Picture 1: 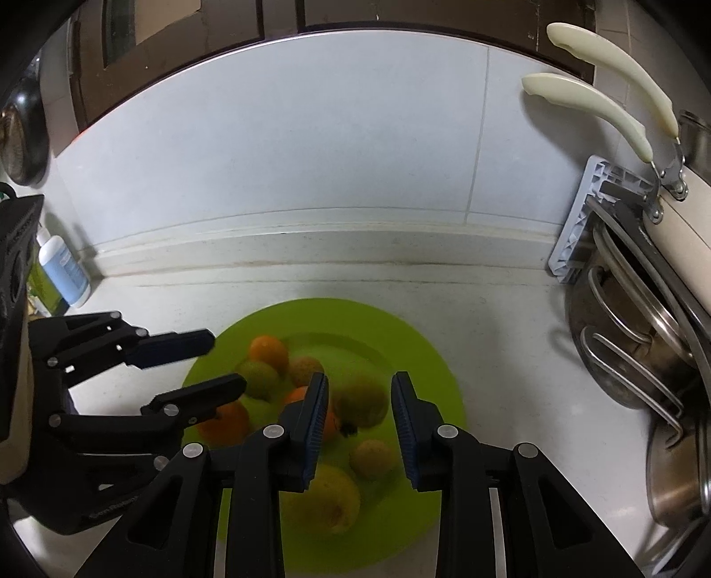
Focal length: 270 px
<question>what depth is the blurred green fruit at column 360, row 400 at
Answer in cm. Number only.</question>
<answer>10.9</answer>
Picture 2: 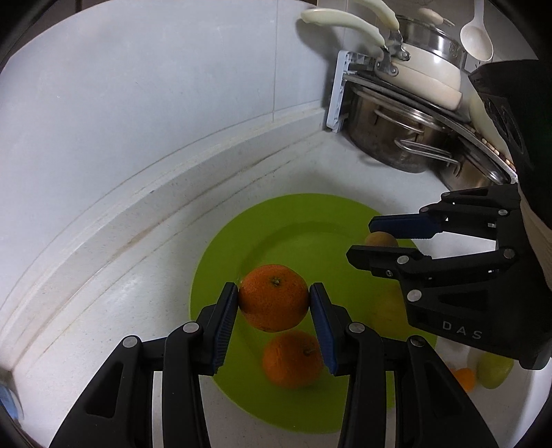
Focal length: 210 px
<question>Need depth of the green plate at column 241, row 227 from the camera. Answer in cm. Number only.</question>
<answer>19.4</answer>
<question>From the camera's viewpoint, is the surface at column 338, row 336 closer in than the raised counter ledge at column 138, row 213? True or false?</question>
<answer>True</answer>
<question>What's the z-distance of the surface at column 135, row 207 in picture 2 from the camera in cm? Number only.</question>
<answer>18.3</answer>
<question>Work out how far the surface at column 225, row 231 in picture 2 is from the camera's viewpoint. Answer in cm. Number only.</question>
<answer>18.8</answer>
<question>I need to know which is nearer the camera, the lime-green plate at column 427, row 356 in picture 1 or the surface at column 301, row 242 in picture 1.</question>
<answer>lime-green plate at column 427, row 356 in picture 1</answer>
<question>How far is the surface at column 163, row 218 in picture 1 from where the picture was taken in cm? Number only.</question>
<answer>27.6</answer>
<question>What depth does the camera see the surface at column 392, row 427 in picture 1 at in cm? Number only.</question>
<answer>18.2</answer>
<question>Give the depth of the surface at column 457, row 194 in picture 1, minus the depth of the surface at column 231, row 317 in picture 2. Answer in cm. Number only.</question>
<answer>16.4</answer>
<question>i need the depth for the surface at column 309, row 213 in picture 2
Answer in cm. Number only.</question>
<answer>21.3</answer>
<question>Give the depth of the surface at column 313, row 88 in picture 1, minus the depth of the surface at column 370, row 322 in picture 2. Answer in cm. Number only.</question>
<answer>2.6</answer>
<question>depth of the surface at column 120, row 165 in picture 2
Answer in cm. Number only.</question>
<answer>15.6</answer>
